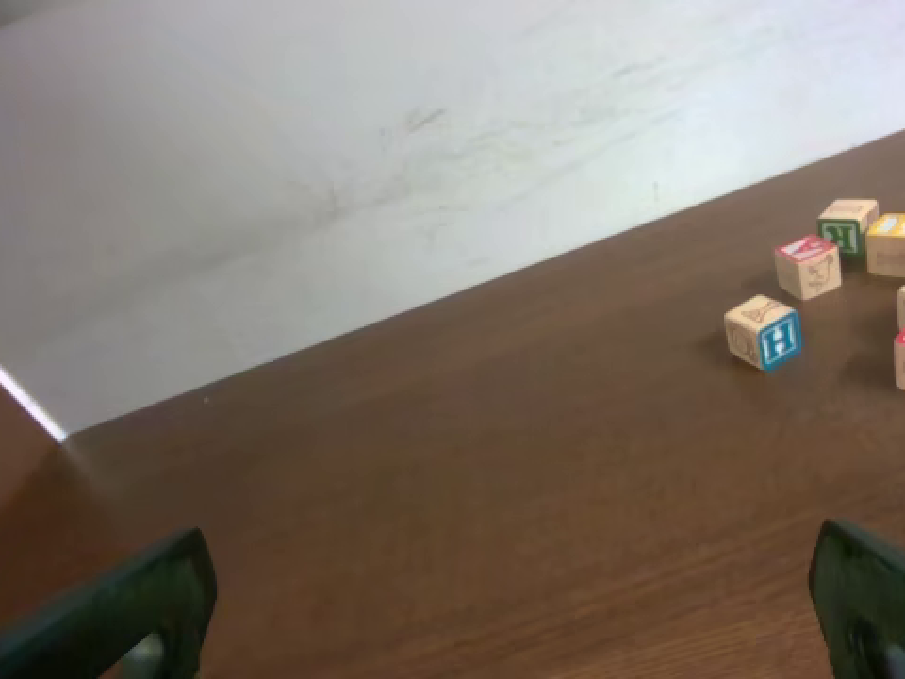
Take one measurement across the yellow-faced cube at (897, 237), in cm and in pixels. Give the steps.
True size: about 4.0 cm
Opposite edges: (894, 276), (900, 214)
Apparent size = sqrt((900 - 894)^2 + (276 - 214)^2) = 62 px
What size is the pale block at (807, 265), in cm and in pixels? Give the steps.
True size: about 3.8 cm
Opposite edges: (799, 240), (817, 294)
Apparent size = sqrt((817 - 799)^2 + (294 - 240)^2) = 57 px
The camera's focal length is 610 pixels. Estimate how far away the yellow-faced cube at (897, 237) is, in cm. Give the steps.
Distance = focal length * true size / apparent size = 610 * 4.0 / 62 = 39.4 cm
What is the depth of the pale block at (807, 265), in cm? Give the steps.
Distance = focal length * true size / apparent size = 610 * 3.8 / 57 = 40.7 cm
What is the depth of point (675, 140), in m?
0.578
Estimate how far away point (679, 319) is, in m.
0.448
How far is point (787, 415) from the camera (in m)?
0.333
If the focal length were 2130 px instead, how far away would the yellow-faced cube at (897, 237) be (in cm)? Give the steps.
Distance = focal length * true size / apparent size = 2130 * 4.0 / 62 = 137.4 cm
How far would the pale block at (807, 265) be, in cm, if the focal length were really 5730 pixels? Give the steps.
Distance = focal length * true size / apparent size = 5730 * 3.8 / 57 = 382.0 cm
